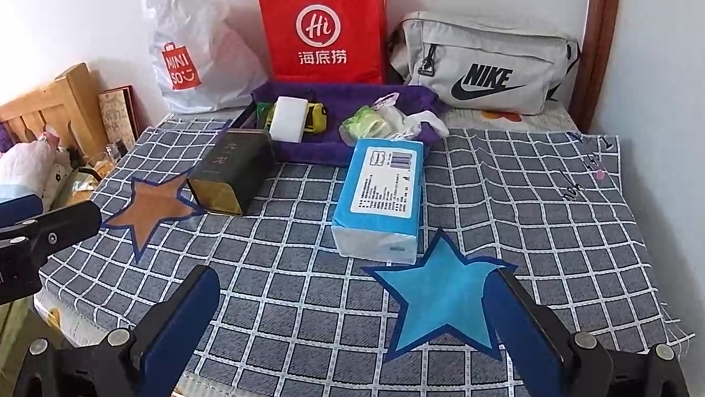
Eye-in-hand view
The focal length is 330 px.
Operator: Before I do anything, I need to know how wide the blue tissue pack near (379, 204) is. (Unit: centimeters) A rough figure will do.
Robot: 9 centimeters
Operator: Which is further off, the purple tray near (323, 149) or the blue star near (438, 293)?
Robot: the purple tray
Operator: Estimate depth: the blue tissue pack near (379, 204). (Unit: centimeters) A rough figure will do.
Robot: 35 centimeters
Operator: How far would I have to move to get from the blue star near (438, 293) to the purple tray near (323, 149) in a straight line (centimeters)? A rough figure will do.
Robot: 26 centimeters
